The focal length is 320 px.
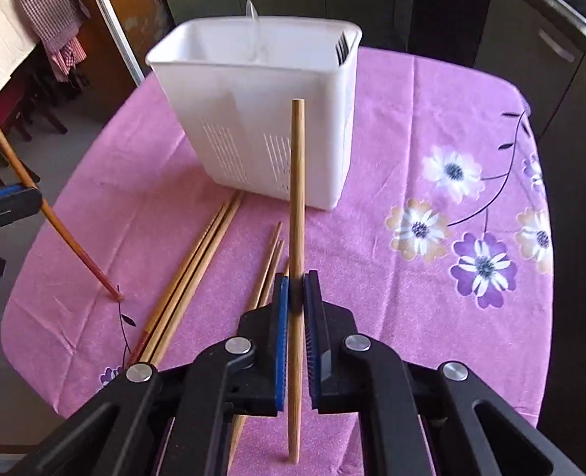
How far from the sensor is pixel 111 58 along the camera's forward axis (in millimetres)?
1027

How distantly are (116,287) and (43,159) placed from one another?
1.879 metres

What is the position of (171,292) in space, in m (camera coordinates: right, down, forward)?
(-0.109, 0.051, 0.268)

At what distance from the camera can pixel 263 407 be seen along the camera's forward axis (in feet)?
0.215

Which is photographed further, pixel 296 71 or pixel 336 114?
pixel 336 114

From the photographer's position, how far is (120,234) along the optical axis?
30.4 cm

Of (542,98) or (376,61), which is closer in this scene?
(376,61)

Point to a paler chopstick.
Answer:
(296,188)

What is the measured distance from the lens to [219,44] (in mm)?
212

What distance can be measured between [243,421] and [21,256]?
1.673 metres

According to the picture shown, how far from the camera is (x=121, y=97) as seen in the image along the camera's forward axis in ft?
4.091

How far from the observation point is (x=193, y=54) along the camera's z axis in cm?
21.7

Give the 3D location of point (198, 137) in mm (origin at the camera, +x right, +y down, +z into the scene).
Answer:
(-79, -83, 245)

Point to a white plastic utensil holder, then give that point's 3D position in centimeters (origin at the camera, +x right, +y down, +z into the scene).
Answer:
(252, 117), at (-2.8, -8.1, 19.9)

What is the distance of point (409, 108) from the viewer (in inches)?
13.42

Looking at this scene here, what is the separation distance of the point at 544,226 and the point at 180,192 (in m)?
0.393

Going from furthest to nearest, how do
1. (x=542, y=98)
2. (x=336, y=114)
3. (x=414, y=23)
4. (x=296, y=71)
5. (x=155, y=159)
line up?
(x=414, y=23)
(x=542, y=98)
(x=155, y=159)
(x=336, y=114)
(x=296, y=71)

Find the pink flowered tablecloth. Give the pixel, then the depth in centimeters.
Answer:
(394, 117), 33.6 centimeters

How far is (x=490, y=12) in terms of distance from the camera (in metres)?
0.611

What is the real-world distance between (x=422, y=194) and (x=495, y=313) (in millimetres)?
135
